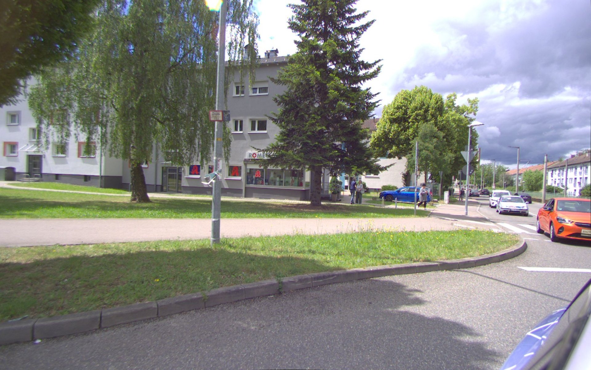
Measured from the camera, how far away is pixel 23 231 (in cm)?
649

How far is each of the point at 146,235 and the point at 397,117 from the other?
36520 millimetres

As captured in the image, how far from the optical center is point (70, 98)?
1318cm

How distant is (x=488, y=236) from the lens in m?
8.79

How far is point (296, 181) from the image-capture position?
73.4ft

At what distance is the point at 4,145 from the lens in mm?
29034

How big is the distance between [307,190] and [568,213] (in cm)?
1584

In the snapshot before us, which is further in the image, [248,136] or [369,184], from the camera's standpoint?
[369,184]

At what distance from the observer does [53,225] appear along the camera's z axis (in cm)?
719

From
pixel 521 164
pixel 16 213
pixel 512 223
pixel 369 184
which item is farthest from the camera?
pixel 521 164

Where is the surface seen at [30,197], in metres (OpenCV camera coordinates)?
(-12.72, 0.73, 14.92)

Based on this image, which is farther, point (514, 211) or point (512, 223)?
point (514, 211)

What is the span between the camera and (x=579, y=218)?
9.29 m

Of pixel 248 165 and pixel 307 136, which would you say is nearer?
pixel 307 136

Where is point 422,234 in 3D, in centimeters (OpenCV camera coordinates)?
(335, 131, 781)

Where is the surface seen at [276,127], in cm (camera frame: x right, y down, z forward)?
(-108, -385, 2266)

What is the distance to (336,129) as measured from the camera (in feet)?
50.8

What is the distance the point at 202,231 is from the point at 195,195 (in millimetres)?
15606

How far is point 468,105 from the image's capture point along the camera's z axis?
51.5m

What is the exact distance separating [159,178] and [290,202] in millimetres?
12958

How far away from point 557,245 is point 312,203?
10.8 m

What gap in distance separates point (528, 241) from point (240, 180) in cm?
1827

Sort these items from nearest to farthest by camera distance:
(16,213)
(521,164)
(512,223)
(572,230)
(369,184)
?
(16,213), (572,230), (512,223), (369,184), (521,164)
